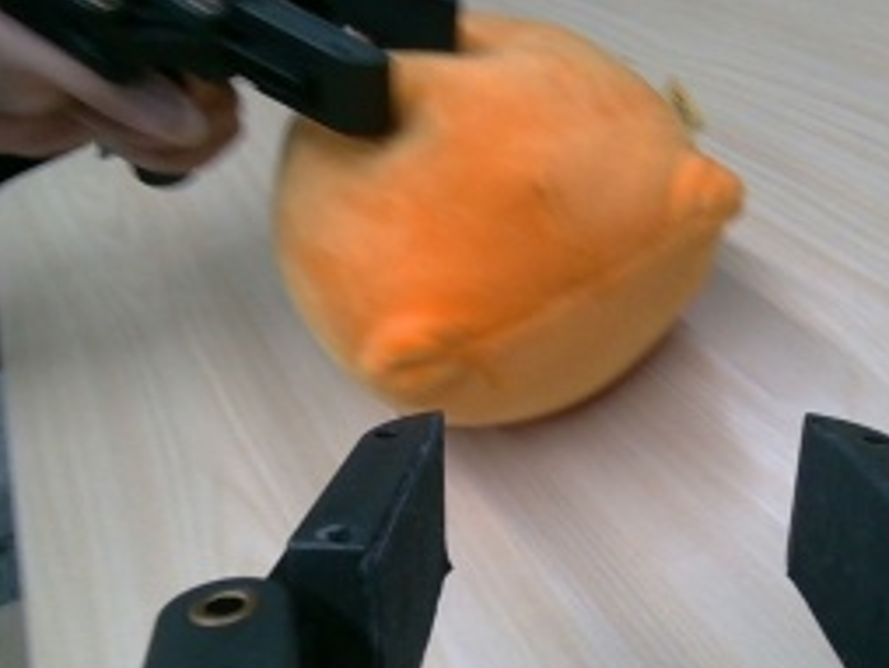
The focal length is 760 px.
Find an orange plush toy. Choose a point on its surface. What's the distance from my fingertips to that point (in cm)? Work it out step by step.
Where the fingertips would meet: pixel (605, 471), depth ≈ 11.2 cm
Orange plush toy: pixel (505, 222), depth ≈ 18.1 cm
Ahead = object depth − fingertip depth = 18.1 − 11.2 = 6.9 cm
Right of the fingertips ≈ -1.8 cm
Down from the fingertips ≈ -5.4 cm
Straight-line distance = √(ahead² + right² + down²) = √(6.9² + (-1.8)² + (-5.4)²) = 8.9 cm
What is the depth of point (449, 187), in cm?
18.1
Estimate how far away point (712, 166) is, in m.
0.198
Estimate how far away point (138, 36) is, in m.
0.182
